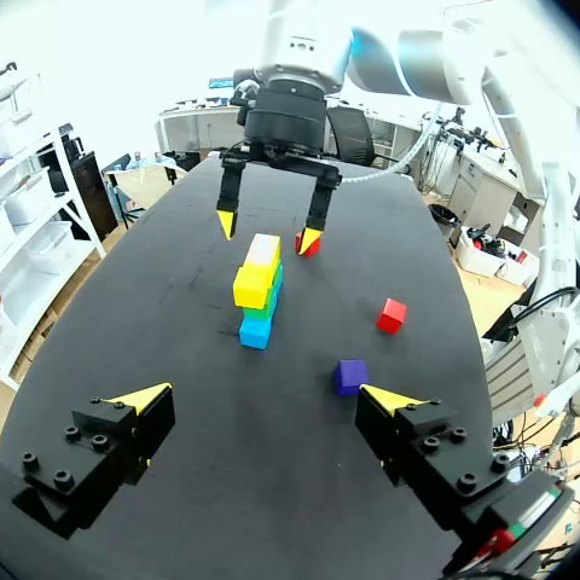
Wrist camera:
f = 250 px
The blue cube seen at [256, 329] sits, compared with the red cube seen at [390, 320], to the left in the photo.
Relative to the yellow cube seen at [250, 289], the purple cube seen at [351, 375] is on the right in the image.
